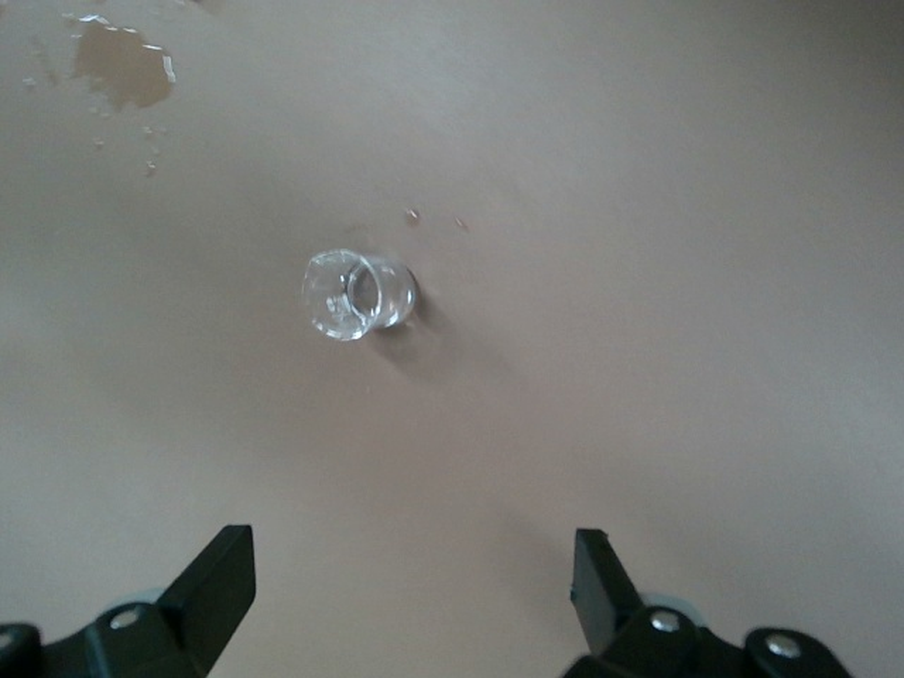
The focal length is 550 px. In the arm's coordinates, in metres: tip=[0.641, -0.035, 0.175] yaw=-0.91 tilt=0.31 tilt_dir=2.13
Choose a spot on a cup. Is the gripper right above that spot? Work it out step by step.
Cup: pixel (356, 293)
Spot straight below the gripper: (523, 415)
Gap right in the picture ≈ -0.111 m
Gap up in the picture ≈ 0.075 m
Picture right, in the arm's axes = (cos(yaw), sin(yaw)) = (cos(-0.91), sin(-0.91)) = (0.614, -0.790)
Picture up, in the arm's axes = (-sin(yaw), cos(yaw)) = (0.790, 0.614)
Move = gap right × picture right + gap up × picture up = -0.111 × (0.614, -0.790) + 0.075 × (0.790, 0.614) = (-0.009, 0.134) m
Target = tip + move = (0.641, -0.035) + (-0.009, 0.134) = (0.632, 0.099) m
Distance to move = √((-0.009)² + 0.134²) = 0.134 m
Lined up (within 0.02 m)? 0.134 ≥ 0.02, so no
